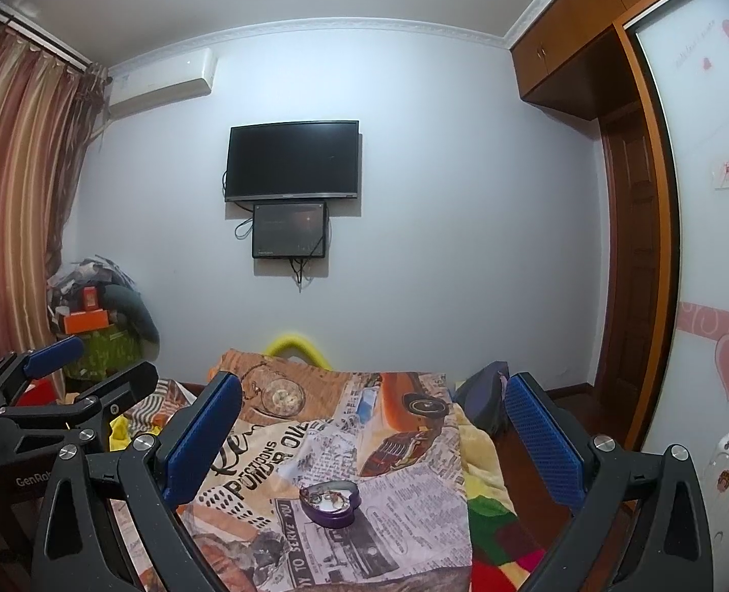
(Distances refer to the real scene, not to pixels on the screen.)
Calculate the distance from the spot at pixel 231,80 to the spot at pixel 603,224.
2.66 metres
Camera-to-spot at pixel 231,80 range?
1.50 metres
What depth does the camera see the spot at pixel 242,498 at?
0.41 metres
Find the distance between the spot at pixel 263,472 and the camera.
0.50 metres
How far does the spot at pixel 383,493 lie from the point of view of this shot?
0.49 metres
